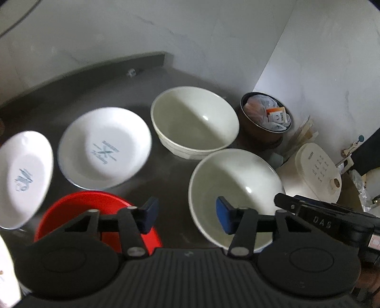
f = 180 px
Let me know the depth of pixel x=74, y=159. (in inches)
10.5 in.
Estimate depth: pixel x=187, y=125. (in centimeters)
36.4 cm.
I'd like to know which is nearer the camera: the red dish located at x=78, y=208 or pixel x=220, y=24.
The red dish located at x=78, y=208.
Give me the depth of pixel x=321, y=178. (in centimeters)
37.7 cm.
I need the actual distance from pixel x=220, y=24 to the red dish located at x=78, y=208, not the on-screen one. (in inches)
23.6 in.
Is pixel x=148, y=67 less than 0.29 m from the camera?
No.
